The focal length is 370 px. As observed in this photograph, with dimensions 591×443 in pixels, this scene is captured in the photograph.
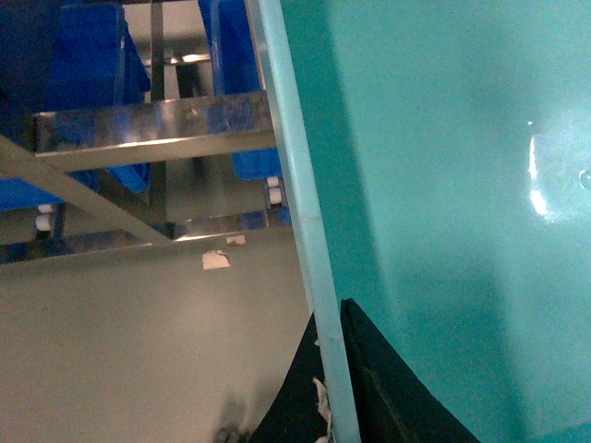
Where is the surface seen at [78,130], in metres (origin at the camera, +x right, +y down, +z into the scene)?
(-0.178, -0.079, 0.303)

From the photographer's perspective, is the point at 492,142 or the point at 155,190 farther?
the point at 155,190

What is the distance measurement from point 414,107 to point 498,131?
0.139 ft

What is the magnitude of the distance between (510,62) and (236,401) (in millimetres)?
841

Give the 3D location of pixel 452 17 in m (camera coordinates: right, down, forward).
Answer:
(0.069, -0.097, 0.172)

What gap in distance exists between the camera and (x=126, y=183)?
65.6 cm

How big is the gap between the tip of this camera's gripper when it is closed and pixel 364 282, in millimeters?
62

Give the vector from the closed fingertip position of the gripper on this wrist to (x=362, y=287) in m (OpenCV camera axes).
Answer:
(0.017, 0.002, 0.059)

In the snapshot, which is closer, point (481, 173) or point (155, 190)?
point (481, 173)

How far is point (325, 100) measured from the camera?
6.49 inches

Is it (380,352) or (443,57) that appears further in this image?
(443,57)

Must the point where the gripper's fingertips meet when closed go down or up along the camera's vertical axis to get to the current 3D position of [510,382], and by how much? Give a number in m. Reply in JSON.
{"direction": "down", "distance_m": 0.046}

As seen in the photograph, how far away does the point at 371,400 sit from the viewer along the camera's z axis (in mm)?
72

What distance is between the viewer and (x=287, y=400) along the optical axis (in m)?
0.065

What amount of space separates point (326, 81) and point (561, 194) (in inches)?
4.89

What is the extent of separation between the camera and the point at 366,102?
0.548 ft

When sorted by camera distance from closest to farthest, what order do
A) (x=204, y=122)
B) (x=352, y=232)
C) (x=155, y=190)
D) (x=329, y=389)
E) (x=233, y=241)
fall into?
1. (x=329, y=389)
2. (x=352, y=232)
3. (x=204, y=122)
4. (x=155, y=190)
5. (x=233, y=241)

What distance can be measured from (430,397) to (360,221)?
0.102m

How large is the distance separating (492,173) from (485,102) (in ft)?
0.110

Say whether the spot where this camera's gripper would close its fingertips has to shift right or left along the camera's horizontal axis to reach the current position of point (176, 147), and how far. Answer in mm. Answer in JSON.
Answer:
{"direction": "left", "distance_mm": 110}

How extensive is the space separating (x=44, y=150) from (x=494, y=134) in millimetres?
320

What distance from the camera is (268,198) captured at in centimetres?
72.9

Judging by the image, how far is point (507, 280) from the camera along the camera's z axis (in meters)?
0.171

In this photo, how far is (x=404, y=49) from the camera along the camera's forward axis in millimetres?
170

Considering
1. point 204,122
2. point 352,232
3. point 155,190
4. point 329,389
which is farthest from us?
point 155,190

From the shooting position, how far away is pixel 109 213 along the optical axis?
0.483 metres

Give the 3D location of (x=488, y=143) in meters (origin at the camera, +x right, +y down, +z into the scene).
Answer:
(0.087, -0.040, 0.174)
